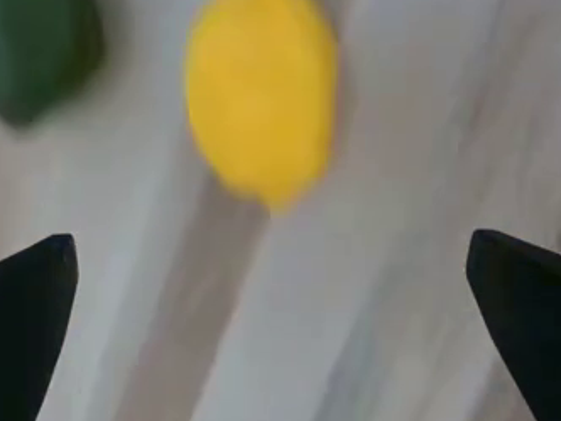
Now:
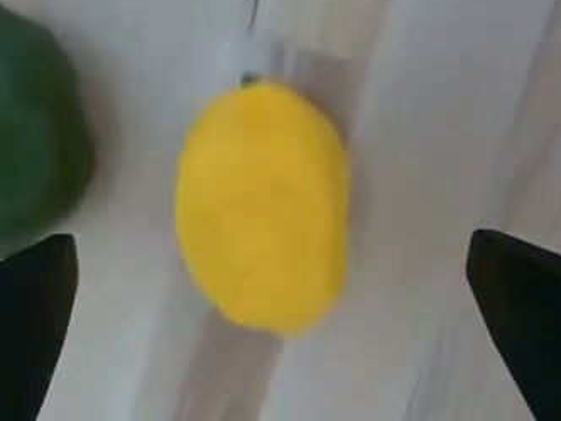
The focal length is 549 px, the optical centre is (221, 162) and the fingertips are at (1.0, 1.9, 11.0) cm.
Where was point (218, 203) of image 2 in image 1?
[223, 85]
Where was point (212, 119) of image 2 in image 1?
[219, 10]
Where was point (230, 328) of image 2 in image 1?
[224, 197]
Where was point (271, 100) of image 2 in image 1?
[274, 2]
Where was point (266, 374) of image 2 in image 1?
[252, 244]
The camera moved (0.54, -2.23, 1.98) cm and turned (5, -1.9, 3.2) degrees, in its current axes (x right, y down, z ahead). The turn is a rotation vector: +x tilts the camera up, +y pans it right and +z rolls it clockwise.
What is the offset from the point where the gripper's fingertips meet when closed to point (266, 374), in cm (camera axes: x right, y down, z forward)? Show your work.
In image 1: (252, 244)
Lens distortion: small
Without the rotation = (252, 244) rotated by (-5, 1.9, -3.2) degrees = (277, 292)
Disparity in y = 292 - 374 = -82 px
Pixels from centre = 292 - 162 = 130 px
Depth = (focal length * move down - pixels from centre * move ahead) / disparity = (549 * (-2.23) - 130 * 1.98) / (-82) = (-1224.27 - 257.4) / (-82) = -1481.67 / (-82) = 18.1 cm
Right of the camera = (x - centre x) * depth / focal length = (266 - 221) * 18.1 / 549 = 1.5 cm
Down from the camera = (y - centre y) * depth / focal length = (374 - 162) * 18.1 / 549 = 7.0 cm
From the fingertips = (right, down, depth) - fingertips = (1.5, 7.0, 18.1) - (1.0, 1.9, 11.0) = (0.5, 5.1, 7.1) cm
Between the fingers? no
